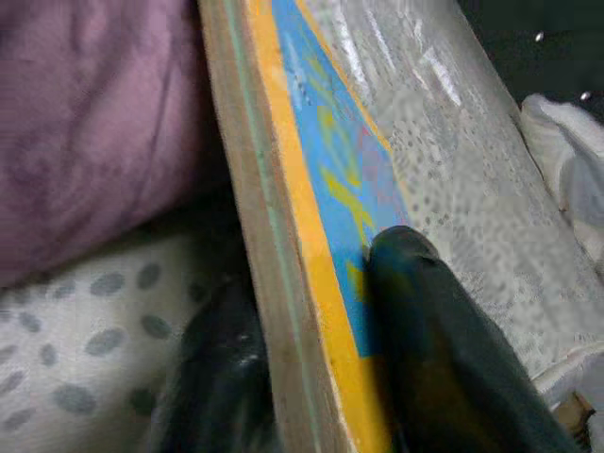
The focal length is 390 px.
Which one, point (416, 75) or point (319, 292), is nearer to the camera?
point (319, 292)

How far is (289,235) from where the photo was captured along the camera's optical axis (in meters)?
0.067

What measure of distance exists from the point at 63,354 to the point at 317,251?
6.3cm

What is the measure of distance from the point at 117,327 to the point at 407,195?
0.701 ft

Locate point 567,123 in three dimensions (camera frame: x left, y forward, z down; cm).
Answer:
(-61.4, 89.8, -24.0)

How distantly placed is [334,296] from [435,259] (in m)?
0.025

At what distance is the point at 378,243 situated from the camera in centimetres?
8.9

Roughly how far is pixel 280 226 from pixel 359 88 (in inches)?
9.17

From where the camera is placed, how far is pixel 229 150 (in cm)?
7.5

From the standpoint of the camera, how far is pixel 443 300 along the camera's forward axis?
0.067 meters

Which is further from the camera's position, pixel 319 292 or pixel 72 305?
pixel 72 305

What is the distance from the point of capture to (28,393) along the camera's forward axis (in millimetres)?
80

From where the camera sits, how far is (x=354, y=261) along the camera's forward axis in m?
0.085

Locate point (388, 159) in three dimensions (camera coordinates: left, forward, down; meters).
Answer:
(-0.057, 0.264, -0.045)

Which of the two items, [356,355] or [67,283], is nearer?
[356,355]

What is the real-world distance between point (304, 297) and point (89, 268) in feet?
0.202

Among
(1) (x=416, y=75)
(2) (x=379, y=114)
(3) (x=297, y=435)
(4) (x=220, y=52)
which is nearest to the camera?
(3) (x=297, y=435)

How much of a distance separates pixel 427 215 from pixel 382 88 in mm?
113

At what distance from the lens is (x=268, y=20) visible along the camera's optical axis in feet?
0.309

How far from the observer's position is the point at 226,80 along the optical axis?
0.259 ft

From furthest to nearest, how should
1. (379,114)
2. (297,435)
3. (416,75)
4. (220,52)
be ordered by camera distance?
(416,75), (379,114), (220,52), (297,435)

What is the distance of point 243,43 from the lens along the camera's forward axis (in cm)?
8.0

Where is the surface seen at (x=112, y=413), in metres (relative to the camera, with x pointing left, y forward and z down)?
(0.044, 0.087, 0.043)
